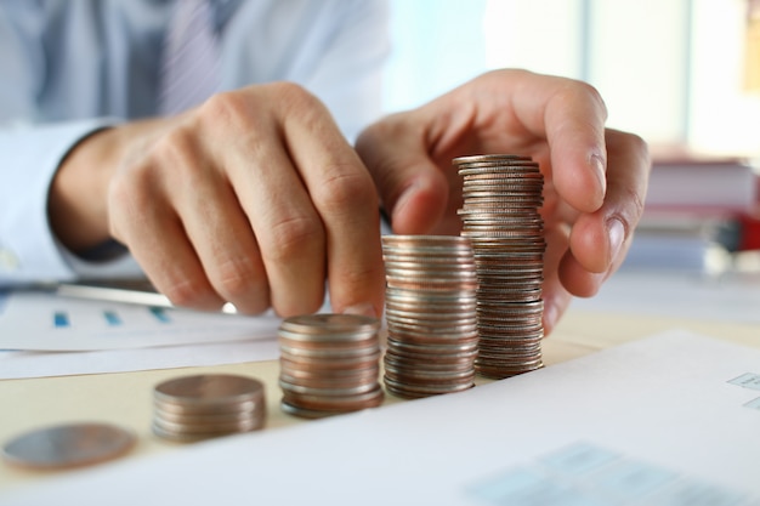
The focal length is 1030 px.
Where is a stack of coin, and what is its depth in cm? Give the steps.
Position in the image: (506, 259)
Endpoints: (499, 154), (511, 375)
Apparent size = √((511 − 499)² + (375 − 154)²) = 221 px
Real size ≈ 6.1 cm
Distance from the camera = focal length × real size ÷ apparent size = 1030 × 6.1 ÷ 221 = 28.4 cm
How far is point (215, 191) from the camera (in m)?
0.320
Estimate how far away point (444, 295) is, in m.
0.260
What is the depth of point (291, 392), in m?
0.252
